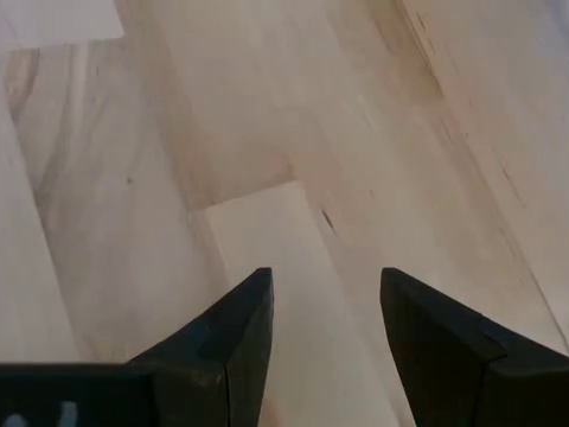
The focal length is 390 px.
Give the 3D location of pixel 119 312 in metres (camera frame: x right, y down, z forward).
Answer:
(-0.057, 0.034, 0.133)

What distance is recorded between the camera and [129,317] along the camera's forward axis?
133 mm

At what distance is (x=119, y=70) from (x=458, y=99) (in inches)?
6.43

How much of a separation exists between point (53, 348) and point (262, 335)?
0.269 ft

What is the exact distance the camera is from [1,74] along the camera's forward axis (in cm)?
14.5

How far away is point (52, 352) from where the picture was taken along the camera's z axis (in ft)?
0.410

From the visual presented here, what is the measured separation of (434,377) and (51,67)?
16.8 cm

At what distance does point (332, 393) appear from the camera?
0.143 m

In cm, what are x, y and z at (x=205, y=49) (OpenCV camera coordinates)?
(-3.4, -7.2, 17.0)

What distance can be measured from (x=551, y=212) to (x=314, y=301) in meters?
0.138

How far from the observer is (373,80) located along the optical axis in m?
0.188

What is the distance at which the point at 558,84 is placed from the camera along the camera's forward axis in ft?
0.727

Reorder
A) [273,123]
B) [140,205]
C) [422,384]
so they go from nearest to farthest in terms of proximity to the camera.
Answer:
[422,384] < [140,205] < [273,123]

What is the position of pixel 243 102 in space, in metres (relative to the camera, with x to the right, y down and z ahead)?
(-0.017, -0.048, 0.167)

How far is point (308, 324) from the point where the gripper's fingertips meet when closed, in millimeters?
46

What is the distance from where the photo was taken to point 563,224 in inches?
7.60

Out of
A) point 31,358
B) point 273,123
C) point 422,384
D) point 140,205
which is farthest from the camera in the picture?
point 273,123

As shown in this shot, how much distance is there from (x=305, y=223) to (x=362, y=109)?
64 millimetres

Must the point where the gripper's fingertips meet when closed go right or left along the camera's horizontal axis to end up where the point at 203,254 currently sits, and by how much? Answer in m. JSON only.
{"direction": "left", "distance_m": 0.044}

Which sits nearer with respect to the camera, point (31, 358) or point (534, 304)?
point (31, 358)

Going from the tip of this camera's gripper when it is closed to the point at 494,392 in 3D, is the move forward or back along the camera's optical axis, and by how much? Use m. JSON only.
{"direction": "back", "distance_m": 0.052}

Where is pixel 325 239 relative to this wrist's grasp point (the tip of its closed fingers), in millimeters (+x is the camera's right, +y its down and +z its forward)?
(3, -9, 50)

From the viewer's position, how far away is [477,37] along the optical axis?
215 mm

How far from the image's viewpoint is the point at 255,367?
78 millimetres

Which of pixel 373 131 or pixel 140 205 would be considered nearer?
pixel 140 205

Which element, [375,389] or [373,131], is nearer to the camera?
[375,389]

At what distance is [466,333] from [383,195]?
0.109 metres
